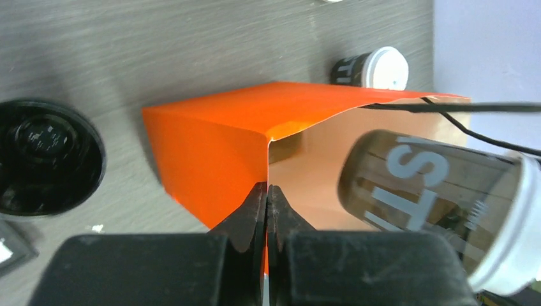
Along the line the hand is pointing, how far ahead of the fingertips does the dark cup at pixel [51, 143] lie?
~10.3 cm.
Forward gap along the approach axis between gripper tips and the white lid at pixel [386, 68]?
~29.1 cm.
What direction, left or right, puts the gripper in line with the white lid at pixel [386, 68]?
Right.
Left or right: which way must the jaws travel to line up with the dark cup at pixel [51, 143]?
Left.
